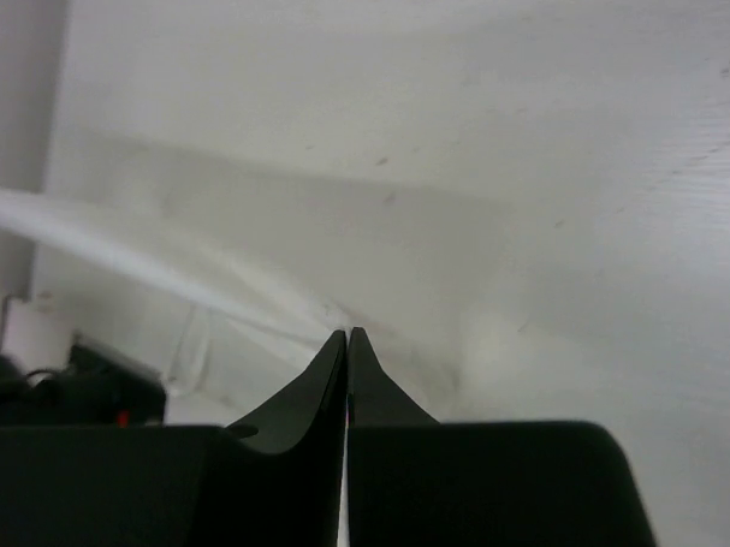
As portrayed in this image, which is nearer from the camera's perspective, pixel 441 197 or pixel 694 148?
pixel 694 148

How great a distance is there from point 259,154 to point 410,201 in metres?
0.16

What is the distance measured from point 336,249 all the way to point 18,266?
1.874ft

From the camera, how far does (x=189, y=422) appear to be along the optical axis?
421 mm

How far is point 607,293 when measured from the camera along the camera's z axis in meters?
0.24

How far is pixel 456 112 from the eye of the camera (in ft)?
0.99

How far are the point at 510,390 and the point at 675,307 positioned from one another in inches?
3.71

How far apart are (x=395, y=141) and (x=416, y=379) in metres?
0.16

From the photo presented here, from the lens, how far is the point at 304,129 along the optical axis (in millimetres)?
378

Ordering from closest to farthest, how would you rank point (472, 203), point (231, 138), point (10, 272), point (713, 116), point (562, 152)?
point (713, 116), point (562, 152), point (472, 203), point (231, 138), point (10, 272)

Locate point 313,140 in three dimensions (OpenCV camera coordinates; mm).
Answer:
(-41, -105, 372)

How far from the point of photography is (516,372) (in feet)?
0.88

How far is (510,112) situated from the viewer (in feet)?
0.93

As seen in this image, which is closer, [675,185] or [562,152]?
[675,185]

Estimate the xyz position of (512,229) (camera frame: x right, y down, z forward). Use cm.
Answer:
(8.6, -2.6, 27.6)

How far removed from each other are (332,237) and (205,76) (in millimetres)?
239

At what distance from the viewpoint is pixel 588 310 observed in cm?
24.9

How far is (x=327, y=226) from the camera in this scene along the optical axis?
357 millimetres

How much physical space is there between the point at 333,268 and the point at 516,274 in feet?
0.44

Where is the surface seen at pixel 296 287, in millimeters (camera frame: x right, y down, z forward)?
(-52, 11, 363)

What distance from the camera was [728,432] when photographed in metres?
0.21

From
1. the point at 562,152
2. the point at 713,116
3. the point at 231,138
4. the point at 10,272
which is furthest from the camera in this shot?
the point at 10,272

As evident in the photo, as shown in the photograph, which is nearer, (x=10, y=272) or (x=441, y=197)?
(x=441, y=197)
